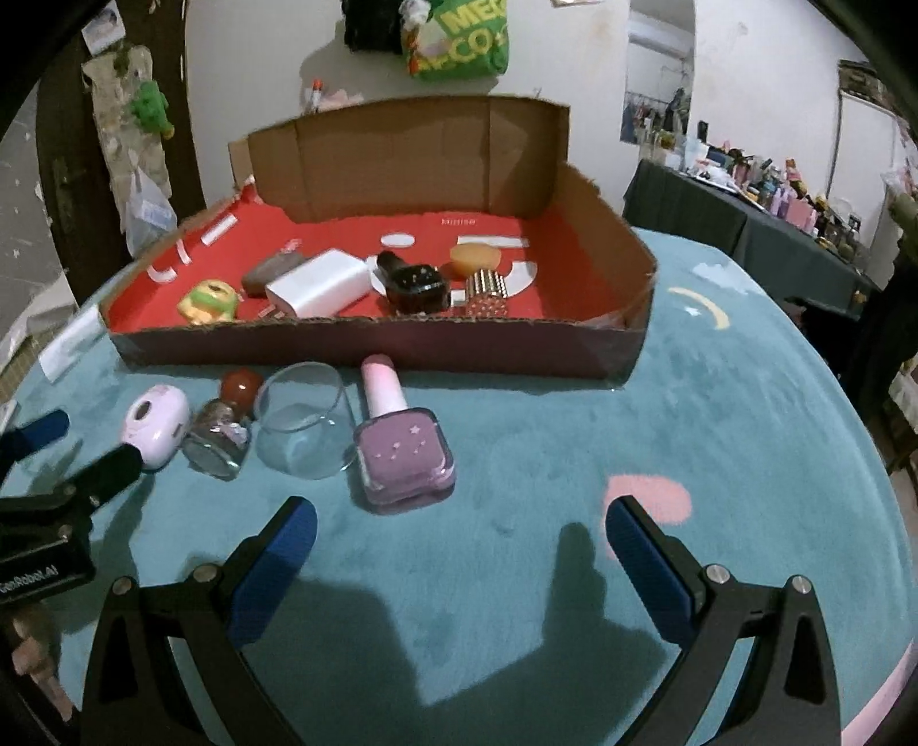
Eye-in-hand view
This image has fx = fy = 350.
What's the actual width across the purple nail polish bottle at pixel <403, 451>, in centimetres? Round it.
3
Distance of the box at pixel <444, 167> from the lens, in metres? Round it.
0.31
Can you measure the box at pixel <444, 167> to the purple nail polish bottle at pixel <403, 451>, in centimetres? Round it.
32
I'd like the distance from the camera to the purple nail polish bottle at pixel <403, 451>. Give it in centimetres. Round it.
13
